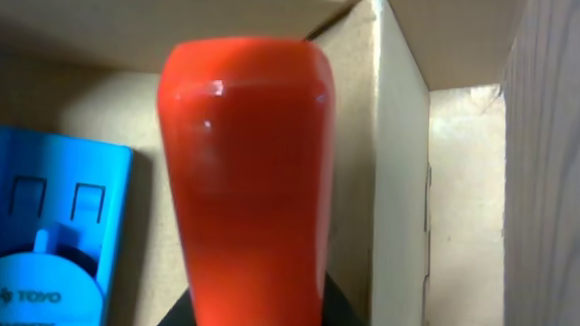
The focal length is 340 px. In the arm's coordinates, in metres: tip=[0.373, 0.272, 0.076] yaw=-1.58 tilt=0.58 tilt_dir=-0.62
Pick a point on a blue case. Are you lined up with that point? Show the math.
Blue case: pixel (26, 305)
Going straight down, the gripper lands at: (211, 242)
Error right in the image ≈ -0.073 m
Error up in the image ≈ -0.015 m
Image right, in the arm's axes = (cos(yaw), sin(yaw)) = (cos(-1.58), sin(-1.58)) = (-0.009, -1.000)
Image up, in the arm's axes = (-sin(yaw), cos(yaw)) = (1.000, -0.009)
Move = error right × image right + error up × image up = -0.073 × (-0.009, -1.000) + (-0.015) × (1.000, -0.009) = (-0.014, 0.073) m
Target = tip + move = (0.373, 0.272) + (-0.014, 0.073) = (0.359, 0.345) m
Distance to move = √((-0.014)² + 0.073²) = 0.074 m
Lined up (within 0.02 m)? 0.074 ≥ 0.02, so no
